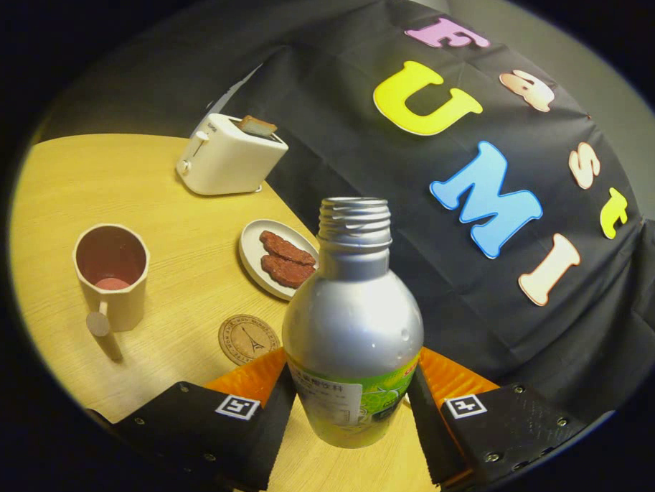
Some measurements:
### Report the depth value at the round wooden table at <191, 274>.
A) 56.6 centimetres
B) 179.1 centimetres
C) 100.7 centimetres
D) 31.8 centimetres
D

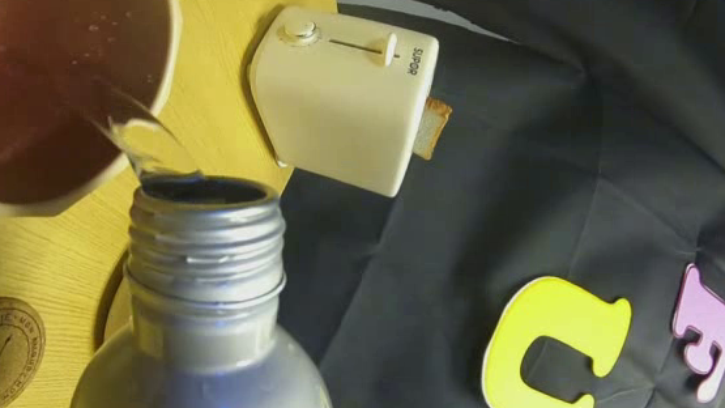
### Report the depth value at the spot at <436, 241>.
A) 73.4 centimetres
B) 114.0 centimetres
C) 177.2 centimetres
A

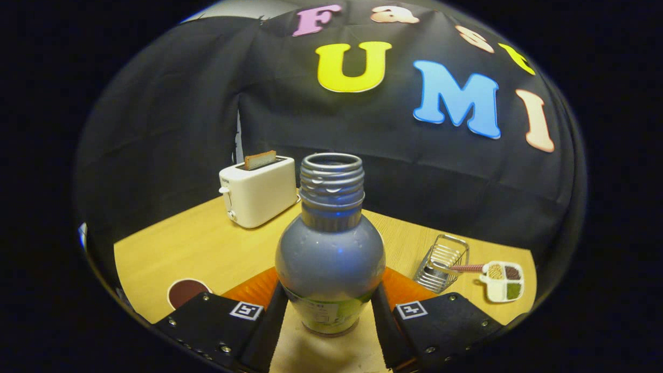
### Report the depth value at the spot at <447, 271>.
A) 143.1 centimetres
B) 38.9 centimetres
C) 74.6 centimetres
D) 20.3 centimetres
D

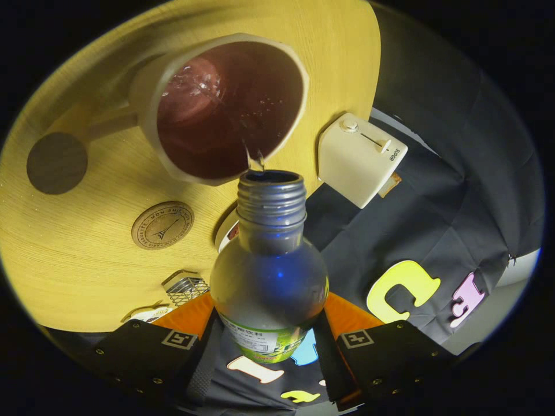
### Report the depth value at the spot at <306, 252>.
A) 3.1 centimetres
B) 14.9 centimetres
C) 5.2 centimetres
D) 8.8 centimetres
D

